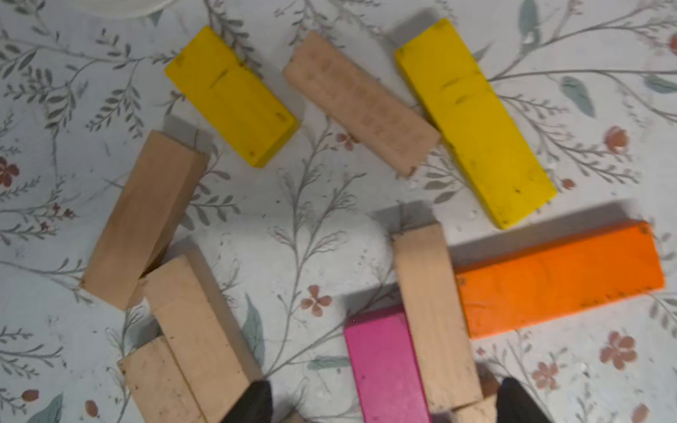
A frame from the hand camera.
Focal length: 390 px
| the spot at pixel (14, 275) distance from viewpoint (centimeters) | 21.1 |
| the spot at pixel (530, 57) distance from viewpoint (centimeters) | 17.2 |
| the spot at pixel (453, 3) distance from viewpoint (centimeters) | 17.6 |
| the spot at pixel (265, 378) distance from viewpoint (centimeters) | 19.7 |
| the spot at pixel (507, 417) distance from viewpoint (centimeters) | 8.5 |
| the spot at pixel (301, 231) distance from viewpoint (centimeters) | 19.1 |
